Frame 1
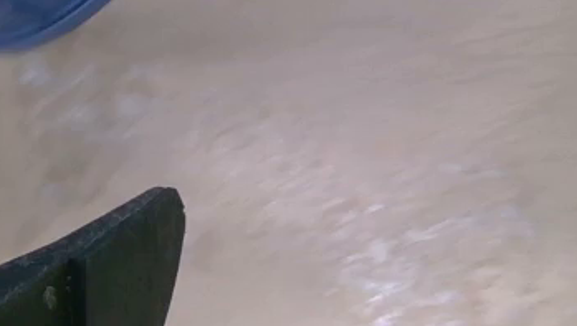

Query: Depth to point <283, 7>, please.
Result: 35.8 centimeters
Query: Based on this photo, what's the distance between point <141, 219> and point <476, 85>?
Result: 20.9 centimeters
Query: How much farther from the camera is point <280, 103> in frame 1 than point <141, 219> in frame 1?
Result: 21.8 centimeters
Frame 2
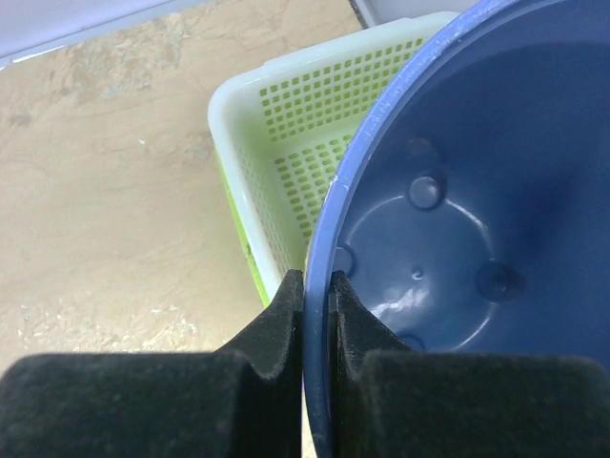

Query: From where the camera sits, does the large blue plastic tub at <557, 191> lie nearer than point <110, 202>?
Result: yes
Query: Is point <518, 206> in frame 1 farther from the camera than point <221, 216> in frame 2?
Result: no
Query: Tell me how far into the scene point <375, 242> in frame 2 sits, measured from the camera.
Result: 22.1 centimeters
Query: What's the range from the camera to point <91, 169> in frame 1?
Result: 39.6 centimeters
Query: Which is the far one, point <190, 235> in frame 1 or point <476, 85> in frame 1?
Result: point <190, 235> in frame 1
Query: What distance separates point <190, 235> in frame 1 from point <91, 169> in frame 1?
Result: 7.4 centimeters
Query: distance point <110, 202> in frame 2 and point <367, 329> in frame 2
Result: 42.4 centimeters
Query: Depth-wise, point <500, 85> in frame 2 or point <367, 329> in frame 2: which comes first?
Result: point <367, 329> in frame 2
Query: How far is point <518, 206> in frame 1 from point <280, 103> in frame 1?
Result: 12.5 centimeters
